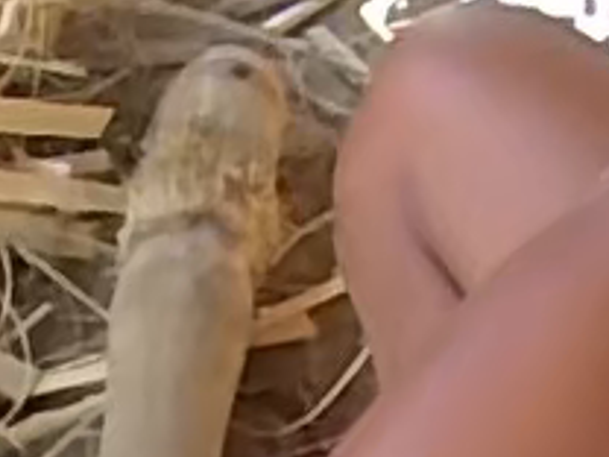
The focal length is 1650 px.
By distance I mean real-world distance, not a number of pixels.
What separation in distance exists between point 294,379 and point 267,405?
0.092 ft

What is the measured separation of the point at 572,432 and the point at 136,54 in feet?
2.867

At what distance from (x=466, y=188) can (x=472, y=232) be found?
18 mm

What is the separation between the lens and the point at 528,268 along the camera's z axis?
0.431 m

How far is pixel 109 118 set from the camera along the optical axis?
108.0 centimetres

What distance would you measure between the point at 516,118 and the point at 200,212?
1.210 feet

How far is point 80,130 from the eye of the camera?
1077 mm

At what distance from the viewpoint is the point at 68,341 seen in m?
0.981

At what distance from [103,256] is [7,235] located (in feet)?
0.232

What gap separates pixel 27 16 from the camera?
106.9 cm

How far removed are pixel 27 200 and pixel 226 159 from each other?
5.20 inches

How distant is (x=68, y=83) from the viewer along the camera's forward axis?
1.082m

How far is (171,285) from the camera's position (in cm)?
89.9

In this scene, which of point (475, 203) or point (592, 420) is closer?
point (592, 420)

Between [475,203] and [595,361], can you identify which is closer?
[595,361]

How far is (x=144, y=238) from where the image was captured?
0.934m

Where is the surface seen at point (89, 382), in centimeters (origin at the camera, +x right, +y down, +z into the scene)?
(-12.6, 9.0, 96.2)

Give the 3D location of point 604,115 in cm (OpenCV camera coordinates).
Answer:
(11.0, -4.2, 60.8)

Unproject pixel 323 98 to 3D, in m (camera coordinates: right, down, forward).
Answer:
(0.014, -0.095, 1.204)

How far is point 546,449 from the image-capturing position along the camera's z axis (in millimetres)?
409
